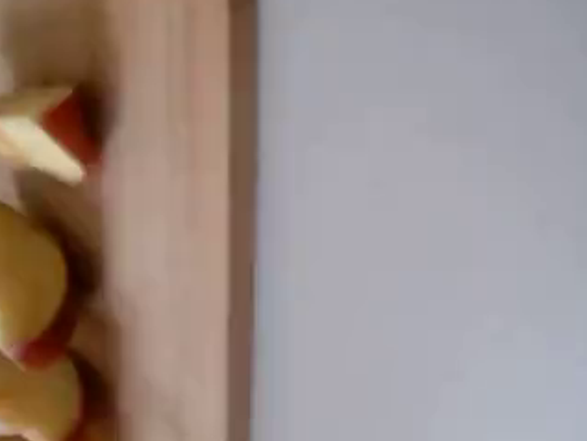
Depth estimate for the board at 167,71, please.
A) 48.8 centimeters
B) 82.4 centimeters
C) 28.9 centimeters
D) 17.1 centimeters
D

Let me know the depth of the surface at 554,32.
A) 11.2 centimeters
B) 7.4 centimeters
A

So how far is the board at 167,71 from the surface at 554,32?
A) 6.4 centimeters
B) 9.9 centimeters
B

